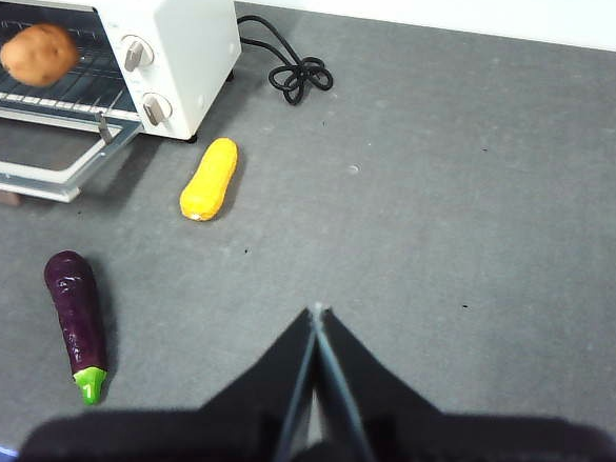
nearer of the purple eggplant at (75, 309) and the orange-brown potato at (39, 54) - the purple eggplant
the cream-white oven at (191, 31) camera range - 0.56m
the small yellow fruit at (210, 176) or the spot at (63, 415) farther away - the small yellow fruit at (210, 176)
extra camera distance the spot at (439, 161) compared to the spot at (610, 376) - 0.17m
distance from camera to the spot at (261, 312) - 0.50m
